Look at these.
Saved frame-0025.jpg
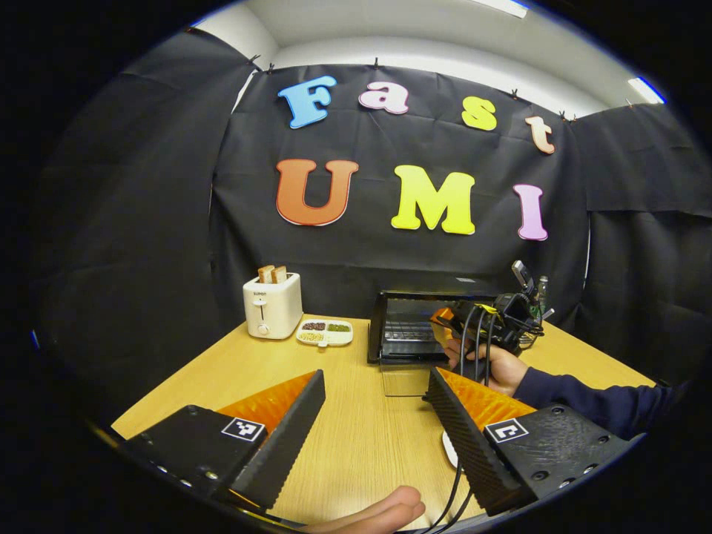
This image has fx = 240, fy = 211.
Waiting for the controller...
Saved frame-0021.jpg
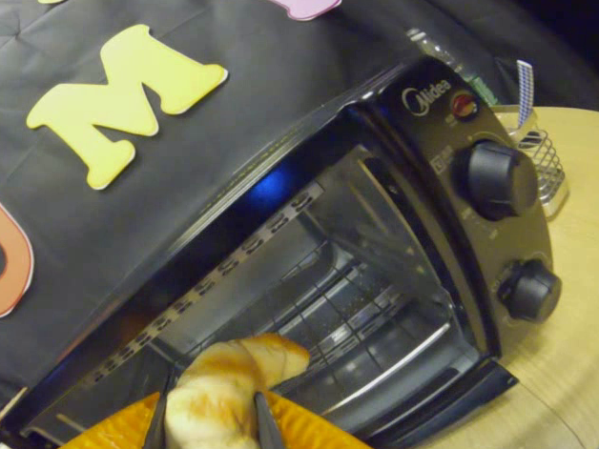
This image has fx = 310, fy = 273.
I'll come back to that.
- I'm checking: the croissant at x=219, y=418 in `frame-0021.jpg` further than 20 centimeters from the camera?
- Nope.
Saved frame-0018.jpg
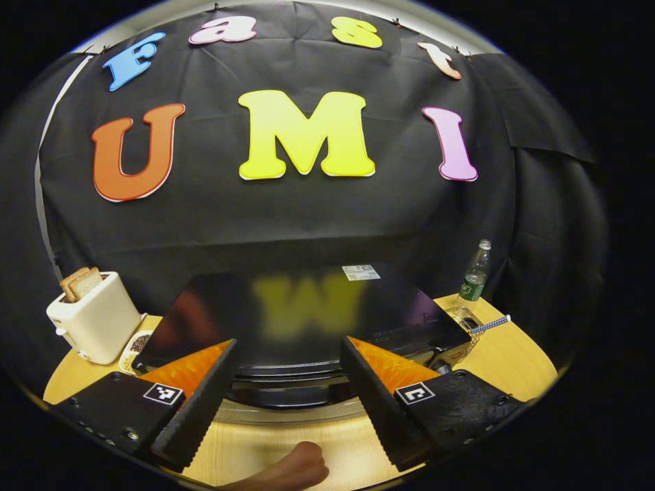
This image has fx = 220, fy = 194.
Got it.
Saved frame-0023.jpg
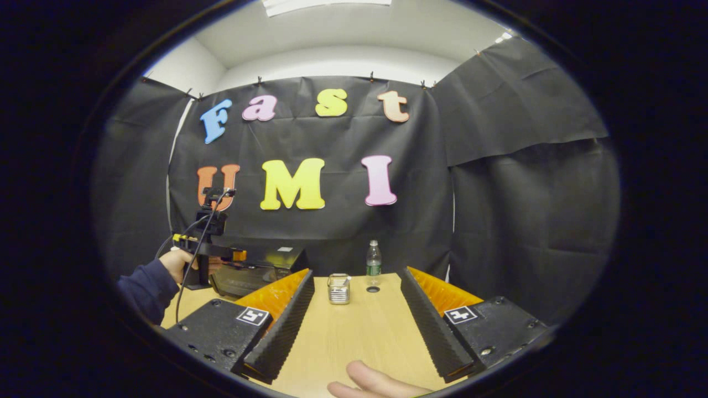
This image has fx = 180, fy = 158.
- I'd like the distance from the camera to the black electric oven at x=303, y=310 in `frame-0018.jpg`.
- Roughly 21.4 centimeters.
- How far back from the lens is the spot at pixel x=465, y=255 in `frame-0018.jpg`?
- Roughly 65.0 centimeters.
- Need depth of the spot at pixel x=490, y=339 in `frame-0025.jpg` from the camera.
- Roughly 27.0 centimeters.
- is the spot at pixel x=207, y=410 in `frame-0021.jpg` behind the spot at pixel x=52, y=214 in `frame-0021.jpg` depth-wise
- Nope.
